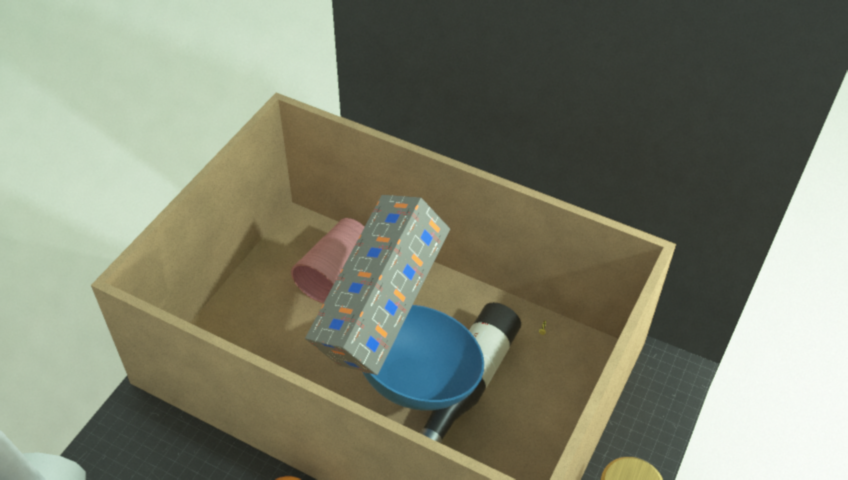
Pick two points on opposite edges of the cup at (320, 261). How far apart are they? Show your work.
Real size ~ 12.4 cm
Edge pixels: (304, 292), (344, 218)
Size in pixels = sqrt((344 - 304)**2 + (292 - 218)**2) = 84 px
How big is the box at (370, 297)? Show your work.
Real size ~ 22.5 cm
Edge pixels: (337, 363), (420, 198)
Size in pixels = sqrt((420 - 337)**2 + (363 - 198)**2) = 185 px
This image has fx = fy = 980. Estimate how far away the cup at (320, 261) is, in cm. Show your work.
Distance = focal length * real size / size in pixels = 980 * 12.4 / 84 = 144.7 cm
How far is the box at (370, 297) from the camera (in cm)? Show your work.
Distance = focal length * real size / size in pixels = 980 * 22.5 / 185 = 119.2 cm
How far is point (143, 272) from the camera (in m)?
1.250
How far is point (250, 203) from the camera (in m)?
1.439
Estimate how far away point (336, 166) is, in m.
1.441
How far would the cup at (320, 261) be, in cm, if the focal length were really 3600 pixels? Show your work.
Distance = focal length * real size / size in pixels = 3600 * 12.4 / 84 = 531.4 cm
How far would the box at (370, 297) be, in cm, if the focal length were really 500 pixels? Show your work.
Distance = focal length * real size / size in pixels = 500 * 22.5 / 185 = 60.8 cm
